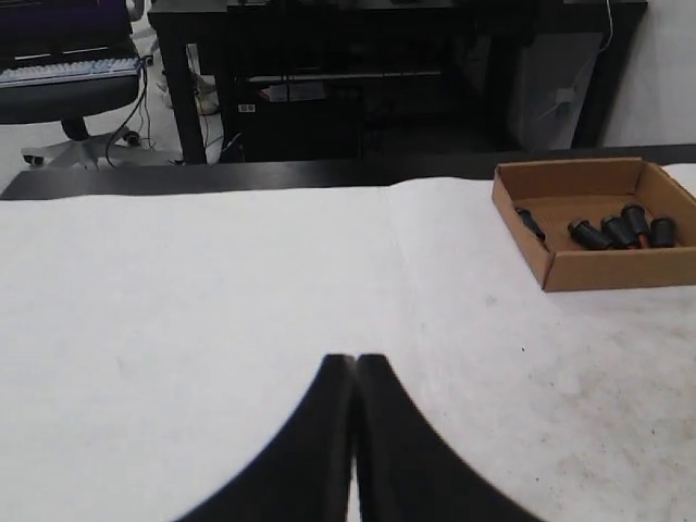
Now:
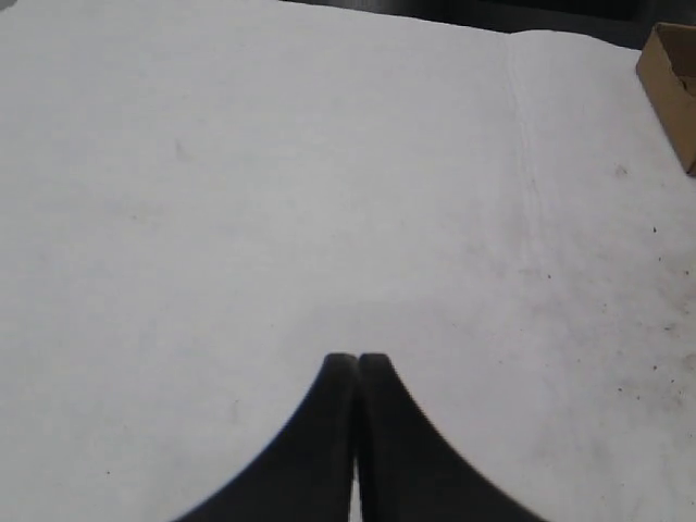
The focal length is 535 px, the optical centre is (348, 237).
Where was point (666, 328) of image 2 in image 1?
[541, 440]
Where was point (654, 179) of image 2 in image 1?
[517, 301]
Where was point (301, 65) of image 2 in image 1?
[217, 254]
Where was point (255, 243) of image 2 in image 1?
[198, 442]
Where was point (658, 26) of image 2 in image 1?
[498, 168]
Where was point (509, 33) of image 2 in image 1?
[388, 185]
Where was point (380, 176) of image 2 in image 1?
[297, 349]
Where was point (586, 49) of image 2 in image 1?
[451, 189]
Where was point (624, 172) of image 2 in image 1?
[493, 299]
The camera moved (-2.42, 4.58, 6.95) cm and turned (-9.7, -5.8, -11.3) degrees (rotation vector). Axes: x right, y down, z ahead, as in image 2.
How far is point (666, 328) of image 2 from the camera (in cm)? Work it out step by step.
Match in image 1: (541, 440)
Lens distortion: small
With the camera's turn undone = (541, 440) rotated by (9.7, 5.8, 11.3) degrees = (557, 386)
Disparity in x = 557 - 666 = -109 px
Pixels from centre = 557 - 348 = 209 px
Depth = (focal length * move right - pixels from centre * move ahead) / disparity = (535 * (-2.42) - 209 * 6.95) / (-109) = (-1294.7 - 1452.55) / (-109) = -2747.25 / (-109) = 25.2 cm
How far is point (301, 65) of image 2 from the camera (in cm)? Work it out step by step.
Match in image 1: (217, 254)
Lens distortion: small
With the camera's turn undone = (217, 254) rotated by (9.7, 5.8, 11.3) degrees = (280, 143)
Disparity in y = 143 - 65 = 78 px
Pixels from centre = 143 - 237 = -94 px
Depth = (focal length * move down - pixels from centre * move ahead) / disparity = (535 * 4.58 - (-94) * 6.95) / 78 = (2450.3 - (-653.3)) / 78 = 3103.6 / 78 = 39.8 cm
